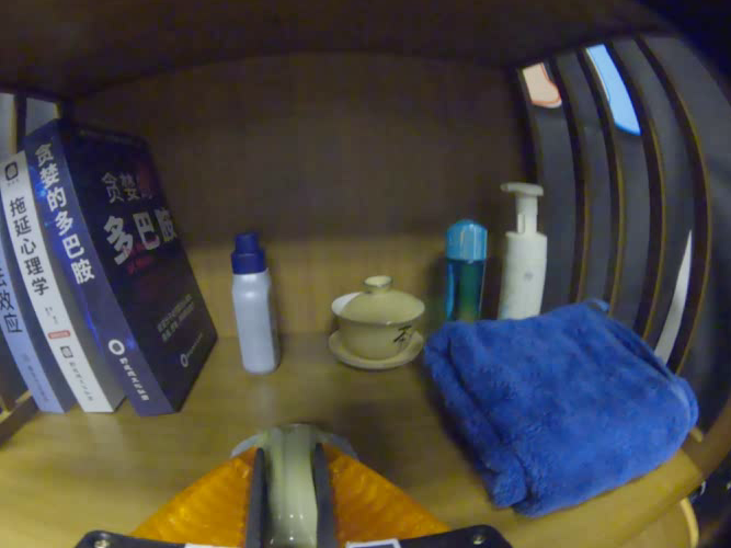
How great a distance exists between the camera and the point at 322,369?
31.4cm

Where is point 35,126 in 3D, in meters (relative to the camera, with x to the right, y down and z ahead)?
(-0.314, -0.196, 0.217)

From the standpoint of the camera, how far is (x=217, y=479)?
0.097 metres

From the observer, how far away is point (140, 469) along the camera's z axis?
16.2 cm

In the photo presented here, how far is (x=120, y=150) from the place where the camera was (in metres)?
0.246

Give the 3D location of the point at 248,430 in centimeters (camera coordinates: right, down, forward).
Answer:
(-7.9, 12.6, 22.0)

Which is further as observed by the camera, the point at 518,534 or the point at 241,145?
the point at 241,145

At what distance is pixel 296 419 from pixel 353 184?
268 mm

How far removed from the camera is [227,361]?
326mm

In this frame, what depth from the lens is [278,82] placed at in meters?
0.328

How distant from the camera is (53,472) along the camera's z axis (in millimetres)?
133

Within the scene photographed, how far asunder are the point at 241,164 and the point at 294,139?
0.063m

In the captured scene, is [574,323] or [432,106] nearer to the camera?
[574,323]

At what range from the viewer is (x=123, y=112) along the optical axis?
0.980 ft

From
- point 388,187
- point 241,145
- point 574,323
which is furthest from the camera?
point 388,187

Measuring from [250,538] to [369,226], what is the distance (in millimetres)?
351

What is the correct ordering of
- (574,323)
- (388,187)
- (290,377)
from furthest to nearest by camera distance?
1. (388,187)
2. (290,377)
3. (574,323)

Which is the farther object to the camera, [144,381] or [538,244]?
[538,244]

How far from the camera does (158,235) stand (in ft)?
0.952

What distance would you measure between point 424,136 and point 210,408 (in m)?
0.374

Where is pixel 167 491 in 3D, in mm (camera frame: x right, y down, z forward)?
(-110, 145, 148)

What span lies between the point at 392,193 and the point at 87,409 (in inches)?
15.05

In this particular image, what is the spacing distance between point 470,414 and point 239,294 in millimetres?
205
